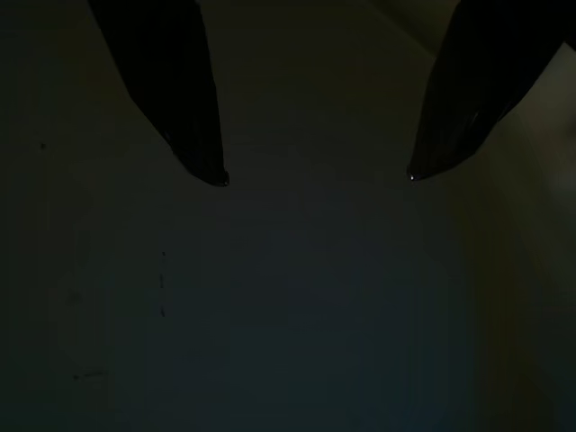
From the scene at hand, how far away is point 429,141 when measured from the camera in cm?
9.8

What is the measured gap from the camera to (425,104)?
0.096 metres

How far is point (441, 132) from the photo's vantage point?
92mm
